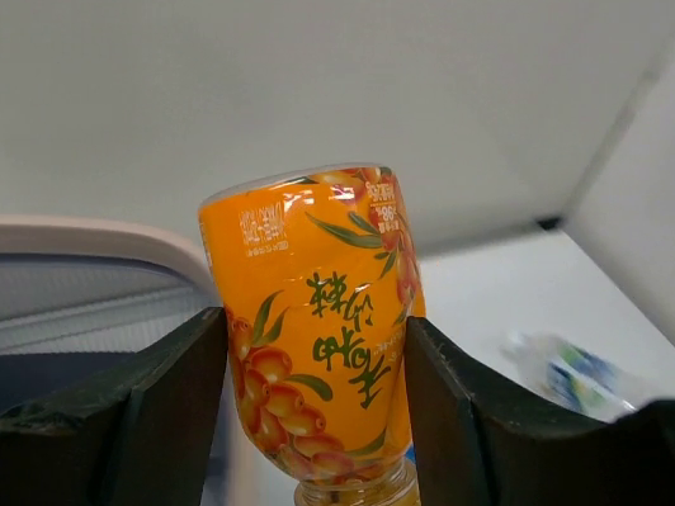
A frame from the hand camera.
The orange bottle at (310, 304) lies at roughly thirteen centimetres from the camera.
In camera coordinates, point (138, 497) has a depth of eight centimetres.
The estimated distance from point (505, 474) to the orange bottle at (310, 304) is eight centimetres.
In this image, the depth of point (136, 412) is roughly eight centimetres.
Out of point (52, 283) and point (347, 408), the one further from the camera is point (52, 283).
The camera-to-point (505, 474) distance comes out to six centimetres.
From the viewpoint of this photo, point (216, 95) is forty-nine centimetres away.
